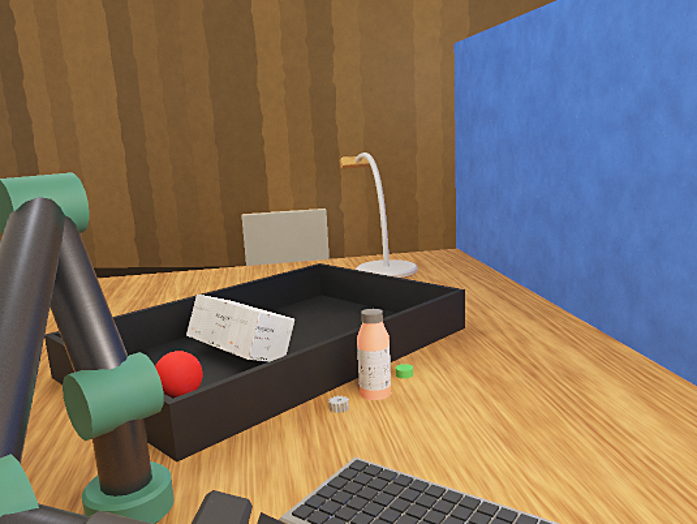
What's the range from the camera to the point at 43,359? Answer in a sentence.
The distance from the camera to the point at 43,359 is 109.3 cm.
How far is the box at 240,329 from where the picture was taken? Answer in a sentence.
The distance between the camera and the box at 240,329 comes out to 97.7 cm.
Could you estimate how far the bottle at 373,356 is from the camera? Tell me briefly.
The bottle at 373,356 sits 84.2 cm from the camera.
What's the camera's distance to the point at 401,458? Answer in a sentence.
The camera sees the point at 401,458 at a depth of 70.4 cm.
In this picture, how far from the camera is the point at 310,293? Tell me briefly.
The point at 310,293 is at a depth of 137.3 cm.
